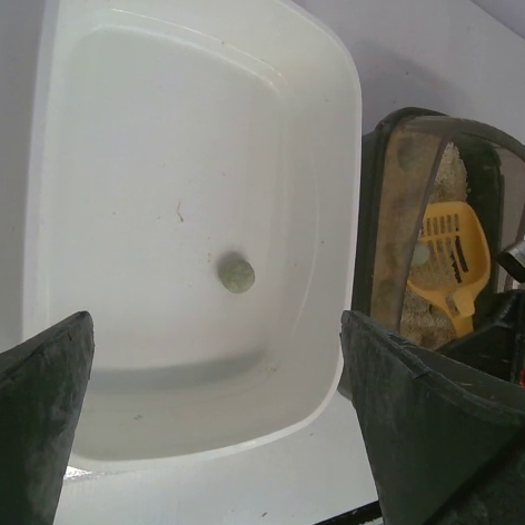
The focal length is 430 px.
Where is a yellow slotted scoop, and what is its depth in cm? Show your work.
Position in the image: (449, 280)
Opposite edges: (441, 308), (467, 204)
Size in the image = √((467 − 441)² + (308 − 204)²) = 107 px
Actual size ≈ 13.4 cm
Depth = focal length × actual size ÷ size in the image = 430 × 13.4 ÷ 107 = 53.9 cm
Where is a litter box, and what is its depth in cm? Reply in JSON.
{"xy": [198, 121], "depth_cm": 38.9}
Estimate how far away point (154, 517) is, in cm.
39.1
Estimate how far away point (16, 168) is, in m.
0.311
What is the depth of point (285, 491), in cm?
47.7
